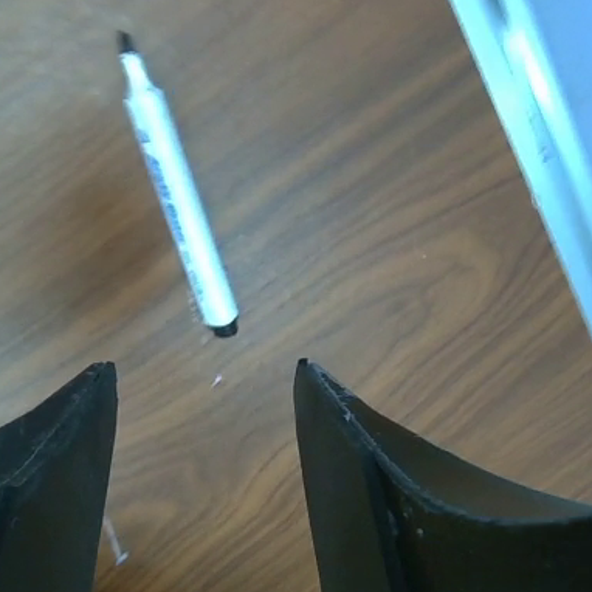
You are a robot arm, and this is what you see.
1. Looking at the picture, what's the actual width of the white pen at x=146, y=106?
around 1.4 cm
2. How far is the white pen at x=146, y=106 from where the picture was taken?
around 20.4 cm
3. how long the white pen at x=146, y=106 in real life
around 11.4 cm
